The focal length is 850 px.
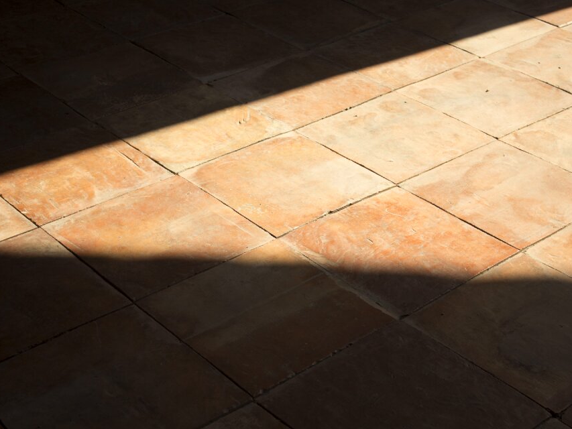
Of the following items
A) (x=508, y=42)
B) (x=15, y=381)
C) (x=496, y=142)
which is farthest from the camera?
(x=508, y=42)

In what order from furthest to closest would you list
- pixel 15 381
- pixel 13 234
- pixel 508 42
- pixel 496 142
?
pixel 508 42, pixel 496 142, pixel 13 234, pixel 15 381

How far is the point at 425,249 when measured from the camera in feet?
14.9

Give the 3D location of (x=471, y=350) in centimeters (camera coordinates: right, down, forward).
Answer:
(85, 63, 391)

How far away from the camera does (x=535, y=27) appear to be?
7.03m

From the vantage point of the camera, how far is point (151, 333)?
156 inches

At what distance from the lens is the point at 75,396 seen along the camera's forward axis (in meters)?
3.65

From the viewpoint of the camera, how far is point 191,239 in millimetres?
4572

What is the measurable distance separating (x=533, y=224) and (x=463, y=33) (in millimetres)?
2665

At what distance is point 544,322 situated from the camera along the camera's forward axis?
161 inches

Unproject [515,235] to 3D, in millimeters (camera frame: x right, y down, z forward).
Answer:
(1253, 115, 4648)

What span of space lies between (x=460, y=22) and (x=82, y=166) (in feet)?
11.6

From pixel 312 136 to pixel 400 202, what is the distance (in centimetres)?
90

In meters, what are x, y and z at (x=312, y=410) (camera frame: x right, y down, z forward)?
(0.11, 0.83, 3.59)

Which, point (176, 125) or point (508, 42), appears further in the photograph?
point (508, 42)

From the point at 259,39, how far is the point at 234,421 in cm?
389

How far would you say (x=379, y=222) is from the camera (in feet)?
15.5

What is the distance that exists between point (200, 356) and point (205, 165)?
164 centimetres

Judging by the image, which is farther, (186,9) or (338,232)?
(186,9)

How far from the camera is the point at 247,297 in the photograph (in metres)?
4.19

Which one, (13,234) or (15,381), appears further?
(13,234)

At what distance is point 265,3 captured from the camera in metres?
7.35

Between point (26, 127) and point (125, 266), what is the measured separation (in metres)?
1.68
